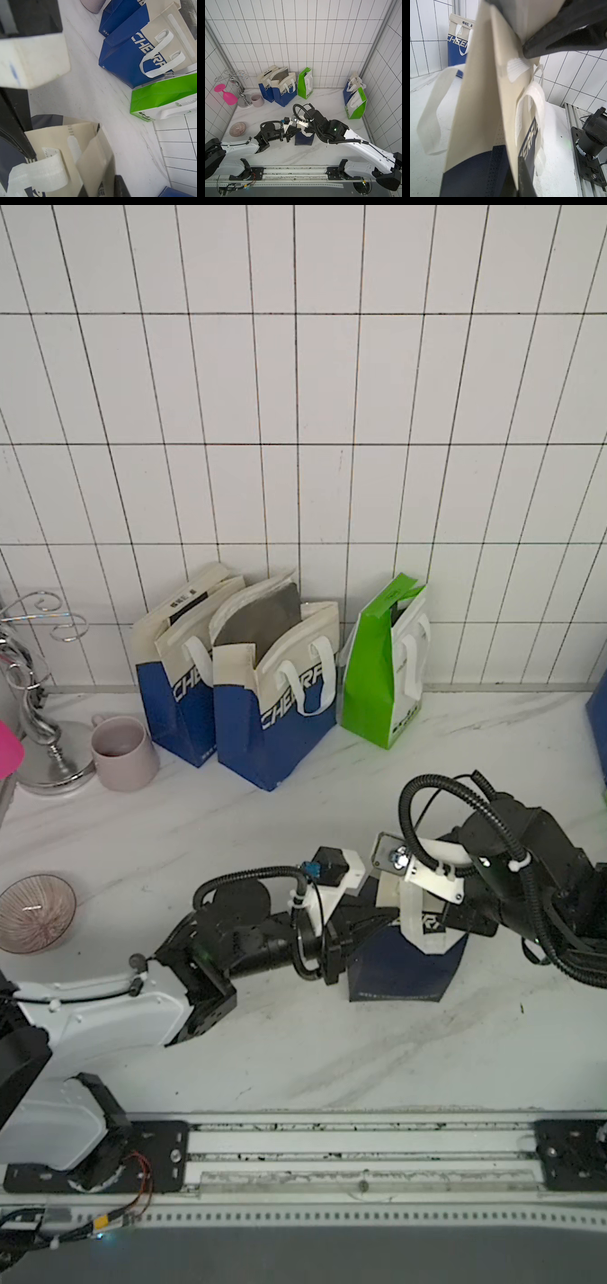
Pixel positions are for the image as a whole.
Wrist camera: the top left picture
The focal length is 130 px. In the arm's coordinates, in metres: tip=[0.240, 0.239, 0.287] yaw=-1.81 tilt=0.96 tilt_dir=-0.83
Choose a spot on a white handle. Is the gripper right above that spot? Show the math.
White handle: at (39, 173)
Going straight down, the gripper lands at: (104, 183)
Offset right in the picture ≈ -0.030 m
Offset up in the picture ≈ 0.000 m
Picture right, in the arm's axes = (cos(yaw), sin(yaw)) = (cos(-1.81), sin(-1.81)) = (-0.237, -0.972)
Picture up, in the arm's axes = (-sin(yaw), cos(yaw)) = (0.972, -0.237)
Move = offset right * picture right + offset up * picture up = -0.030 * (-0.237, -0.972) + 0.000 * (0.972, -0.237) = (0.007, 0.029) m
Goal = tip + move = (0.240, 0.239) + (0.007, 0.029) = (0.247, 0.268) m
Distance to move = sqrt(0.007^2 + 0.029^2) = 0.030 m
Lined up (within 0.02 m)? 0.030 >= 0.02, so no
